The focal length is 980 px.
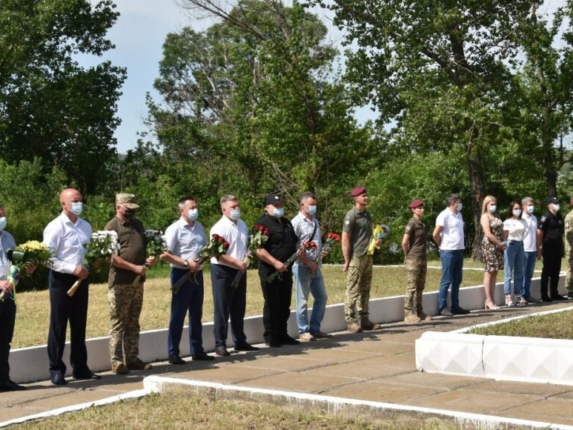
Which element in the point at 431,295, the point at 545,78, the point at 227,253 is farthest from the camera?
the point at 545,78

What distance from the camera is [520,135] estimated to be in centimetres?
3123

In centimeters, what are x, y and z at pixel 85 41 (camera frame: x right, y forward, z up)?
(-877, 4301, 759)

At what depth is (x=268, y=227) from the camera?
12.4 meters

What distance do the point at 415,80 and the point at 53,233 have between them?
21.6m

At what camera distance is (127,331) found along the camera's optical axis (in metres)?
10.6

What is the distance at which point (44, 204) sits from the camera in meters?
30.6

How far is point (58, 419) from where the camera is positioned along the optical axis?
26.3 ft

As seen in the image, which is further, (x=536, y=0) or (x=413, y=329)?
(x=536, y=0)

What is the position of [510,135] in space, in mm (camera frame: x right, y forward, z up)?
(6776, 29673, 2412)

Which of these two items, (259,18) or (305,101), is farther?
(259,18)

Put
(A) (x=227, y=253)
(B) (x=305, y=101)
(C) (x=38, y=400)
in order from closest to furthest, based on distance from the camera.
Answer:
(C) (x=38, y=400), (A) (x=227, y=253), (B) (x=305, y=101)

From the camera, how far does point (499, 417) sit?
7119 mm

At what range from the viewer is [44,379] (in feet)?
33.8

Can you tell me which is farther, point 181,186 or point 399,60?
point 181,186

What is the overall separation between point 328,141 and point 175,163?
1745 centimetres

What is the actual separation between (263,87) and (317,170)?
12.2 ft

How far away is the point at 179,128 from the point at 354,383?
3357 cm

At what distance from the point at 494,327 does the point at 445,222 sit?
14.0 feet

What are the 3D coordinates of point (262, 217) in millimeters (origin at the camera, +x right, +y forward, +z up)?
(-307, 12739, -34)

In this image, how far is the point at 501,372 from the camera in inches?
369

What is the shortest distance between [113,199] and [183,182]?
3015mm

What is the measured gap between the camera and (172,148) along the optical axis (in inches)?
1800
